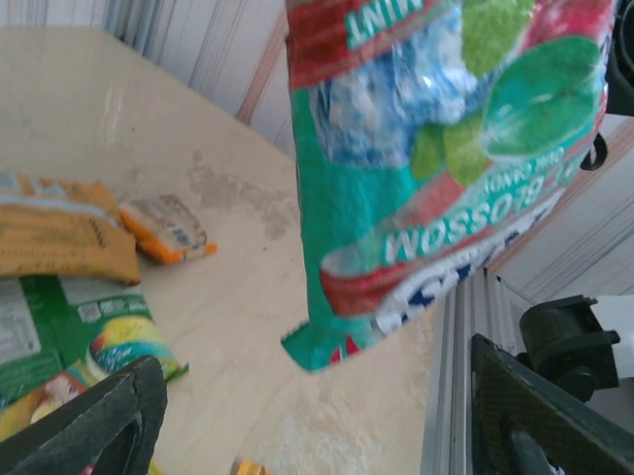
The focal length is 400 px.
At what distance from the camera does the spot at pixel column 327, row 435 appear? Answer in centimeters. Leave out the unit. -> 33
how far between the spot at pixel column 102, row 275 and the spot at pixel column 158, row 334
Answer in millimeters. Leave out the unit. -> 60
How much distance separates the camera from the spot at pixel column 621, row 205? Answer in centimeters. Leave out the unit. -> 62
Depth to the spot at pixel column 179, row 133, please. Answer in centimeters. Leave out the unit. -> 56
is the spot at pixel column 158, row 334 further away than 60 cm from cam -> No
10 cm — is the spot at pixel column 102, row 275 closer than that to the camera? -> No
